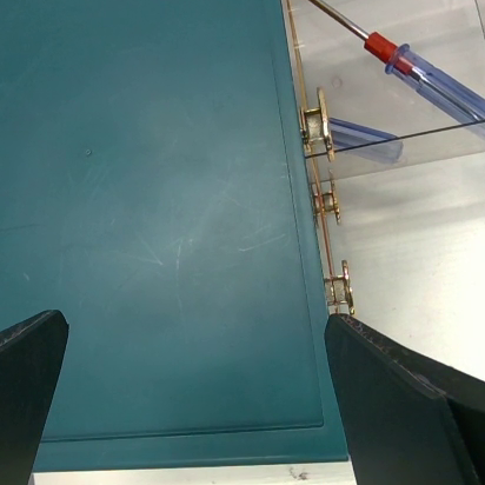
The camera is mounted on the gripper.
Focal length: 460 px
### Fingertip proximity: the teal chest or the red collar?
That would be the teal chest.

